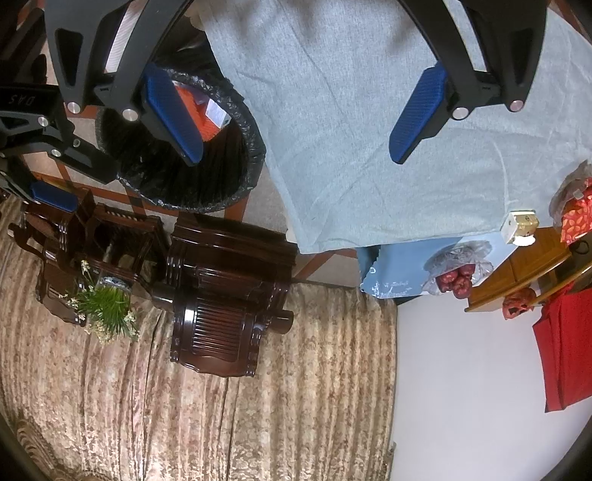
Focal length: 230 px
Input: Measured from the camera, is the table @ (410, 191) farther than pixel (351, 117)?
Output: yes
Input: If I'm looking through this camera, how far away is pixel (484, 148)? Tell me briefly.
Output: Around 11.6 inches.
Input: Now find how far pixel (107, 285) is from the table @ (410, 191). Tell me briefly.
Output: roughly 69.3 inches
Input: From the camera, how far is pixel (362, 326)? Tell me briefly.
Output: 88.0 inches.
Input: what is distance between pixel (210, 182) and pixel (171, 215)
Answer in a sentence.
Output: It comes to 44.1 inches.
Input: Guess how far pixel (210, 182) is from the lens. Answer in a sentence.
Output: Pixel (210, 182) sits about 18.7 inches away.
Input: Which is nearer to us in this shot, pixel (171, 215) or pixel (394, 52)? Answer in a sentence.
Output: The closer one is pixel (394, 52).
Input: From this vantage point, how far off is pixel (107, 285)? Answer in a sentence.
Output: It's 46.6 inches away.
